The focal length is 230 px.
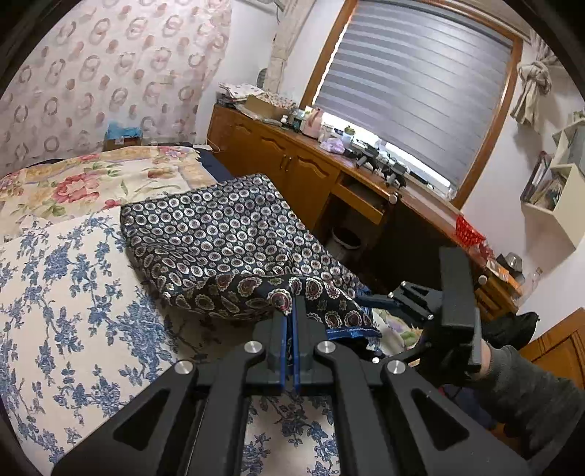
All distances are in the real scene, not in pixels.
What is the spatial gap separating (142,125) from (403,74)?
2.096 metres

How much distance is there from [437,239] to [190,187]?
39.58 inches

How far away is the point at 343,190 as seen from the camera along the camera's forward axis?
1.238m

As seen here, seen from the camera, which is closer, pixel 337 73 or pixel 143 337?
pixel 143 337

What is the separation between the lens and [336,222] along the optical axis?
1.596 meters

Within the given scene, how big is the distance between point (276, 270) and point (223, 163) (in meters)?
1.882

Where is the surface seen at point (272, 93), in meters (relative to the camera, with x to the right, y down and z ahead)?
(-0.160, -1.316, 1.665)

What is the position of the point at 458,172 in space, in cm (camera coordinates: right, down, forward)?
(110.8, -47.0, 112.9)

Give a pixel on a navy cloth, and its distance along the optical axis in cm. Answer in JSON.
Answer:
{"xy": [227, 234], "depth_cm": 31.6}

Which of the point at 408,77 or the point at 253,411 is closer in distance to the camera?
the point at 253,411

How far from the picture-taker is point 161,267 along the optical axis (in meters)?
0.219

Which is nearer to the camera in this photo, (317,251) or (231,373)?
(231,373)

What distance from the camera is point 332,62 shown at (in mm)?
1429

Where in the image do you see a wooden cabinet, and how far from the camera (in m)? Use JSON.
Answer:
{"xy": [293, 172], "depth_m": 1.423}

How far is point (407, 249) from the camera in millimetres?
702

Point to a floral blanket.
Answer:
(91, 179)

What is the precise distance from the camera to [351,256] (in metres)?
1.607

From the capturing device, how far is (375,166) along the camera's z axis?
1314mm

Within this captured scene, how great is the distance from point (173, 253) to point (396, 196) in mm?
662

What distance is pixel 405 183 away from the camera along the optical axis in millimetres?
1215
